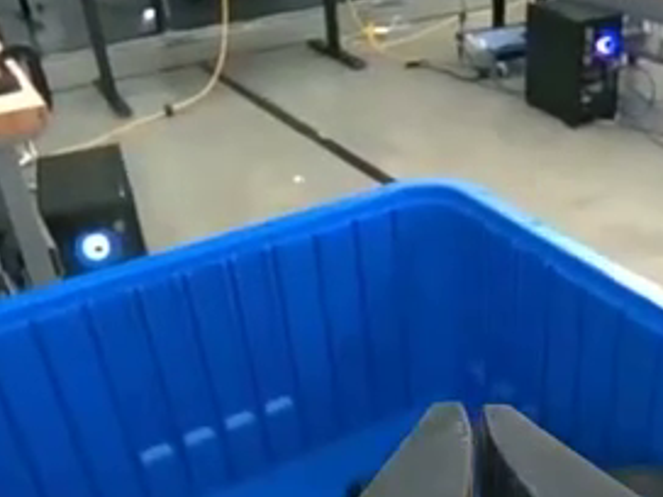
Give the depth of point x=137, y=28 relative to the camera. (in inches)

~199.4in.

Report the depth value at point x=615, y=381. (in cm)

~46.9cm.

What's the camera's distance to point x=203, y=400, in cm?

~59.7cm.

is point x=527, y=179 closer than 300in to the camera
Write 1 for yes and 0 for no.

1

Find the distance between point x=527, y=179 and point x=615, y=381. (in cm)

~281.5cm.

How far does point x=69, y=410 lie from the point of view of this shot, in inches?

~21.7in.

